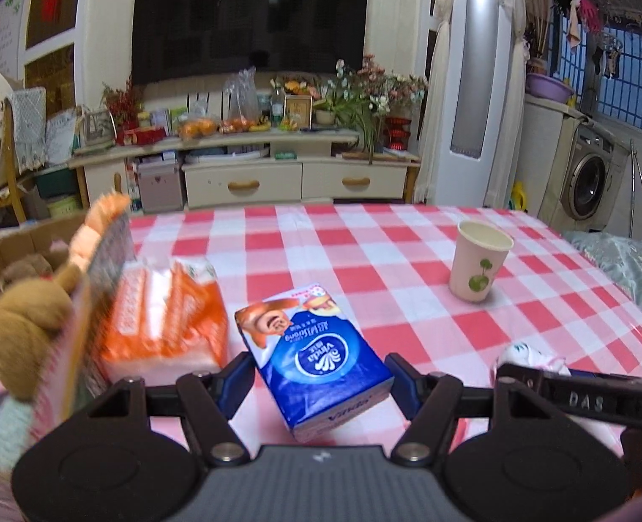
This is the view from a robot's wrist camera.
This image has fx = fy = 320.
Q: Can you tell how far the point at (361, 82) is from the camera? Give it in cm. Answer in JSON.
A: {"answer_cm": 135}
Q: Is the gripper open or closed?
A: The gripper's jaws are apart, with one on each side of the blue pack.
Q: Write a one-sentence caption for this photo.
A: A black gripper reaches around a blue pack of tissues on a table, with a paper cup and an orange package nearby.
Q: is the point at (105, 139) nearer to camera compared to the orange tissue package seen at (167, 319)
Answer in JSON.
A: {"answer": false}
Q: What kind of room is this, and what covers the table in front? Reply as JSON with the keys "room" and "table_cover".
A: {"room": "living room", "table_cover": "checked tablecloth"}
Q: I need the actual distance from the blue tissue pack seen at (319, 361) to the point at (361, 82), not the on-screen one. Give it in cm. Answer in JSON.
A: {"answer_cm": 154}
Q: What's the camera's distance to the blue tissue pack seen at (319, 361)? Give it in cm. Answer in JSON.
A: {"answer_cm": 12}
